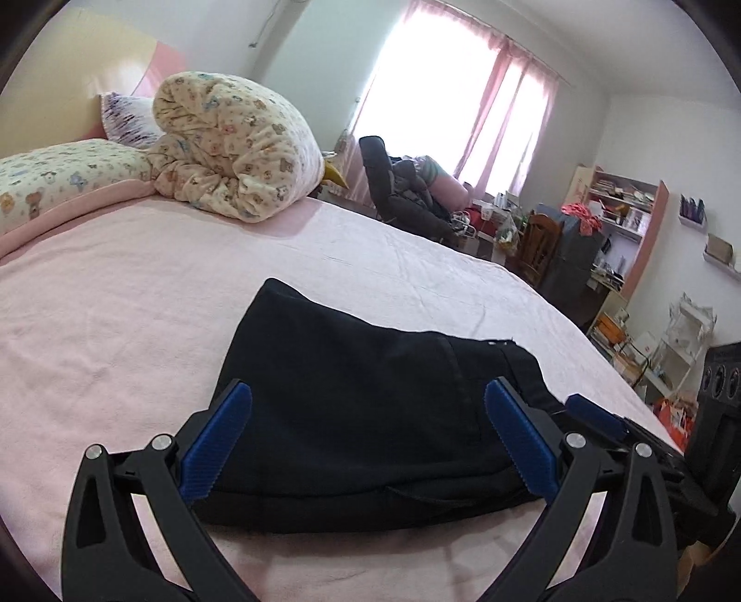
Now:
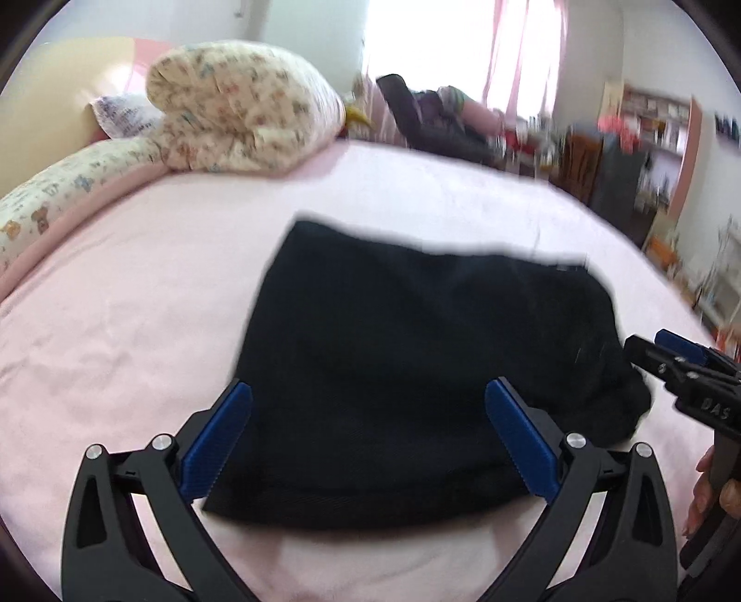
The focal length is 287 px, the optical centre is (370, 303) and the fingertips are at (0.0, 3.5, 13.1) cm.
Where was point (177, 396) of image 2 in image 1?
[156, 418]
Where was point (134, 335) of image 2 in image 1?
[113, 352]
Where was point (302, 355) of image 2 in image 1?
[269, 403]
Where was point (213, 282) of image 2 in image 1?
[189, 319]
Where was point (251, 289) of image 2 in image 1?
[222, 334]
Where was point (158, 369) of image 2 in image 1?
[137, 390]
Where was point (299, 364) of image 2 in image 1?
[267, 410]
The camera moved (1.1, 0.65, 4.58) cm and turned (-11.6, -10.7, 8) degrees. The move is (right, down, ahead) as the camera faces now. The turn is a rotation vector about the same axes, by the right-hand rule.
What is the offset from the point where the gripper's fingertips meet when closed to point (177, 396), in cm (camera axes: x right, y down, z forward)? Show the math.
In image 1: (156, 418)
Lens distortion: too large to triangulate
Estimated depth ≈ 15.1 cm
Right of the camera ≈ -12.8 cm
Down from the camera ≈ 6.2 cm
From the fingertips = (right, down, depth) - fingertips = (-12.8, 6.2, 15.1) - (0.0, 3.5, 13.1) = (-12.8, 2.7, 2.0) cm
Between the fingers? no
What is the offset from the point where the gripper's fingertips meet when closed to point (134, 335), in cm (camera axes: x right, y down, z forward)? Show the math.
In image 1: (113, 352)
Lens distortion: too large to triangulate
Estimated depth ≈ 17.8 cm
Right of the camera ≈ -19.8 cm
Down from the camera ≈ 2.7 cm
From the fingertips = (right, down, depth) - fingertips = (-19.8, 2.7, 17.8) - (0.0, 3.5, 13.1) = (-19.8, -0.8, 4.7) cm
Between the fingers? no
